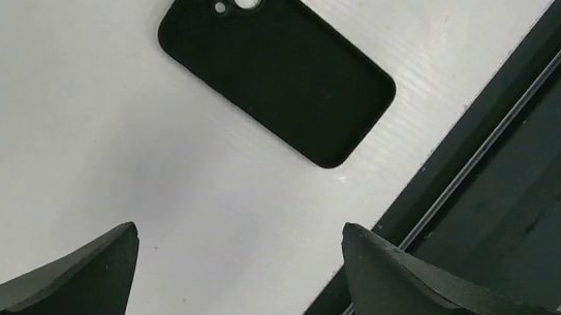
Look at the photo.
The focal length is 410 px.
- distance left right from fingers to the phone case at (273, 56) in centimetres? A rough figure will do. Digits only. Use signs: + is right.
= 2
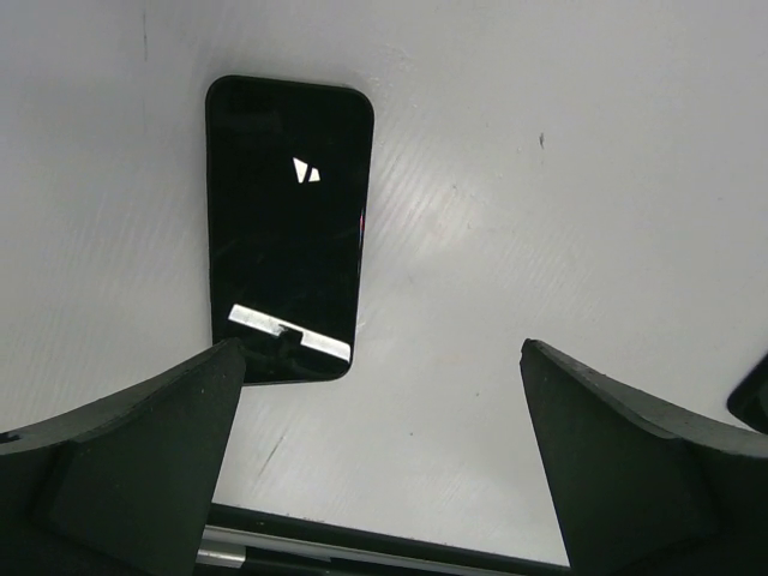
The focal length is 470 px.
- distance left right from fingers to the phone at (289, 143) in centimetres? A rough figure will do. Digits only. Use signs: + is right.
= -4
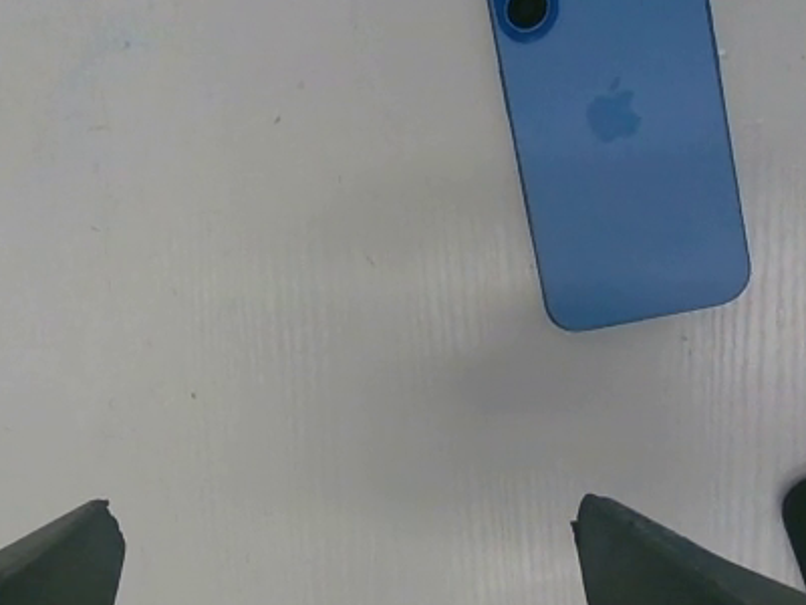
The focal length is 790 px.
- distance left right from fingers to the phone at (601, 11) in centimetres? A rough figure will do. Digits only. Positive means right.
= 9
